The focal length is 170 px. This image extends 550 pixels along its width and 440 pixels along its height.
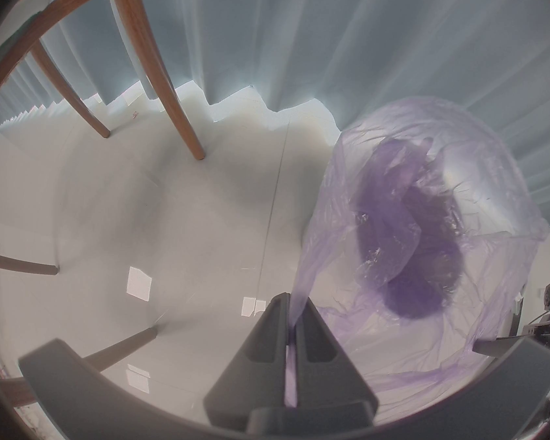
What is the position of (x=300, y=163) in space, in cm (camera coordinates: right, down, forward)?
(6.3, -14.3, 41.0)

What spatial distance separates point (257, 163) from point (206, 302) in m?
0.331

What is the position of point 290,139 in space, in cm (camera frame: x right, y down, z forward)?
(3.9, -21.4, 42.0)

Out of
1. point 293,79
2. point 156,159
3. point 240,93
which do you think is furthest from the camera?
point 240,93

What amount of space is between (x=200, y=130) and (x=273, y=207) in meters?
0.278

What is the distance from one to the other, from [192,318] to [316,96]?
63.6 centimetres

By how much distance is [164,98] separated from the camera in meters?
0.185

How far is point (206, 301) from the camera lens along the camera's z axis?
0.326 metres

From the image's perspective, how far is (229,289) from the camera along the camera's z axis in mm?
338

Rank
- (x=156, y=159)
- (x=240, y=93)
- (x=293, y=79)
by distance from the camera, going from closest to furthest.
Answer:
(x=293, y=79) → (x=156, y=159) → (x=240, y=93)

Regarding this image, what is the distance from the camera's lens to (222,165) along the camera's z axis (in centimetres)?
38.1

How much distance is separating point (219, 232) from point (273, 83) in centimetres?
34.5

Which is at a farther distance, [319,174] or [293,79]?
[319,174]

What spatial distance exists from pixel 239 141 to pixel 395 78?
15.34 inches

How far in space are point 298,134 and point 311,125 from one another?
0.195ft

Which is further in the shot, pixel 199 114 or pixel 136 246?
pixel 199 114

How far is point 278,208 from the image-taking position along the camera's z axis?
382mm

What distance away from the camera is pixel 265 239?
0.366 metres

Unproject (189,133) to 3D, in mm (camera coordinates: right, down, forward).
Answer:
(-166, -161, 281)

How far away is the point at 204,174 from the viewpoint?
0.370 m

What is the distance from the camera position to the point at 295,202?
390 millimetres

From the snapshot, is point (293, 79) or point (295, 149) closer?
point (293, 79)

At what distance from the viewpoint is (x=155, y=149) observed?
36.2 centimetres
